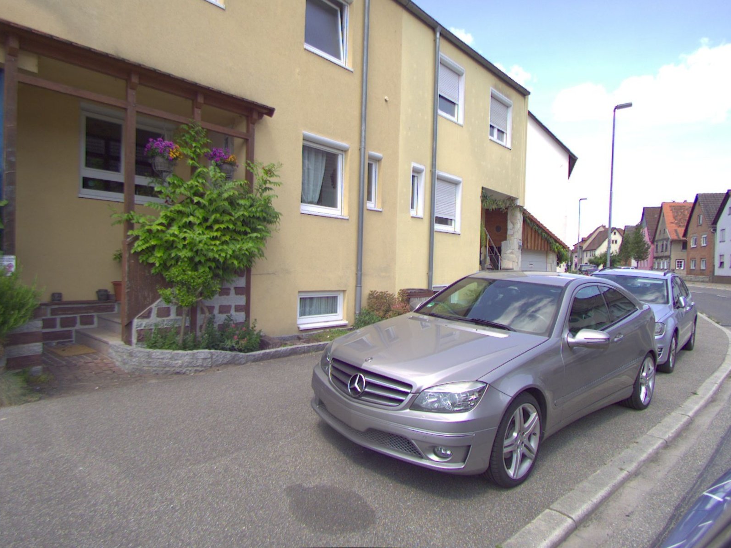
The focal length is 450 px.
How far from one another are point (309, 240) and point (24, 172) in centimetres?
416

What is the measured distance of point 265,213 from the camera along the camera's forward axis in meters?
6.08

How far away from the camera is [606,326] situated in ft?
13.9

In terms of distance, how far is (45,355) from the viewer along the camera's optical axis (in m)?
5.41

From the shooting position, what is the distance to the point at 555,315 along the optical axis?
12.7ft

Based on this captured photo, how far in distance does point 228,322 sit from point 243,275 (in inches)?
29.7

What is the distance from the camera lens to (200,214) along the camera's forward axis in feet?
19.1

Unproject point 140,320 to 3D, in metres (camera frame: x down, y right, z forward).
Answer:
(0.56, -2.80, 5.59)

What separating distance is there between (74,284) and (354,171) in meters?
5.02

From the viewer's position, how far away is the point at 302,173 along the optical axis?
25.8 ft

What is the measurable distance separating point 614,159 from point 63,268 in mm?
20610

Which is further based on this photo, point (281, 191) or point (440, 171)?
point (440, 171)

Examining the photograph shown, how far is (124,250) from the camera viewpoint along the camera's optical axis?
18.0 feet

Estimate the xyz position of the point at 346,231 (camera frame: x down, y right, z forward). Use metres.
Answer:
(-0.78, -0.37, 8.66)

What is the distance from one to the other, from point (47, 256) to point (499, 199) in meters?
11.4

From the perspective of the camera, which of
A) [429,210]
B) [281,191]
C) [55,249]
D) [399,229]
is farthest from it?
[429,210]

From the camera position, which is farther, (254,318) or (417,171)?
(417,171)

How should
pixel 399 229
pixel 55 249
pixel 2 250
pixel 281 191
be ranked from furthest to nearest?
pixel 399 229 > pixel 281 191 > pixel 55 249 > pixel 2 250

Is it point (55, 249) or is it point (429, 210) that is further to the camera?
point (429, 210)

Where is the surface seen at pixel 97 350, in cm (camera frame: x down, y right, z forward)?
(94, -343, 570)

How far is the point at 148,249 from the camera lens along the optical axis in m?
5.63

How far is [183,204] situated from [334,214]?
3103 mm

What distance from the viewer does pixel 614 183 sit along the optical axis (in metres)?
19.8
